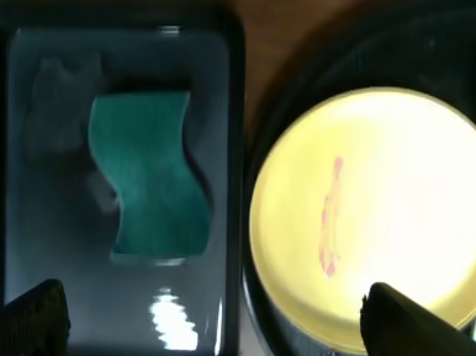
Looking at the gripper, is the green sponge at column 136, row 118 off to its left or its right? Pretty sure it's left.
In this wrist-cam shot, is the yellow plate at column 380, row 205 right of the fingers? yes
what's the forward distance to the green sponge from the fingertips along the approach axis
Give it in centimeters. I'd say 18.4 cm.
